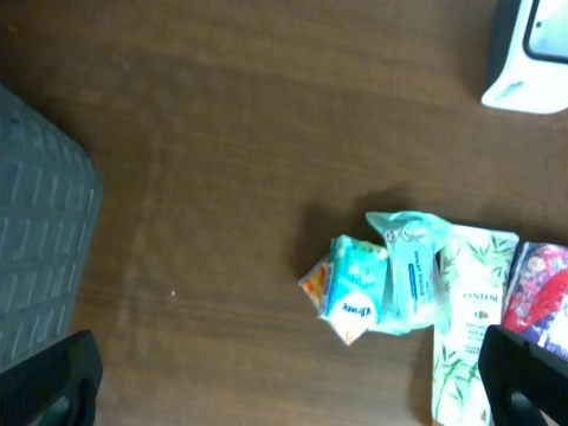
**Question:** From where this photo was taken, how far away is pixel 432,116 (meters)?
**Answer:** 0.405 m

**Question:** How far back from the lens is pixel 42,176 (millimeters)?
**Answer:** 270 mm

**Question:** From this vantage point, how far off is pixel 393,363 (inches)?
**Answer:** 15.1 in

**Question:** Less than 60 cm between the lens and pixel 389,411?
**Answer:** yep

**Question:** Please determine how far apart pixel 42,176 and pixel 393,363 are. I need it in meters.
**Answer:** 0.349 m

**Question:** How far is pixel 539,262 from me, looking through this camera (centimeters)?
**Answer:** 33.8 cm

